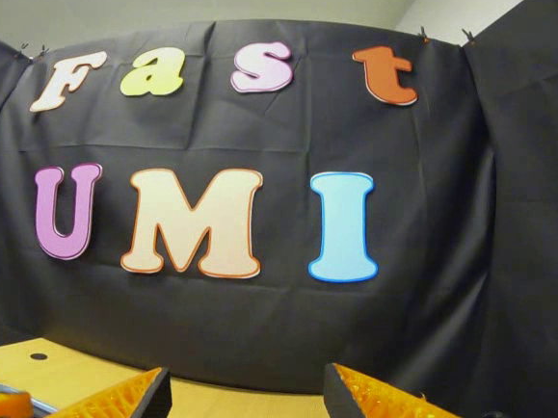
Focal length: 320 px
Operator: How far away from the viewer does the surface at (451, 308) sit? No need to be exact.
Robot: 0.71 m
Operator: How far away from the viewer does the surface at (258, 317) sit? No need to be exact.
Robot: 0.68 m
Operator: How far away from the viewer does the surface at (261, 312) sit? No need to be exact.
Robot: 0.69 m
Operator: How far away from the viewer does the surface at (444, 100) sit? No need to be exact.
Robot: 0.83 m
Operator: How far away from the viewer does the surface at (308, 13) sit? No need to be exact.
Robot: 1.97 m
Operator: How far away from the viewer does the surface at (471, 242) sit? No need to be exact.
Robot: 0.73 m
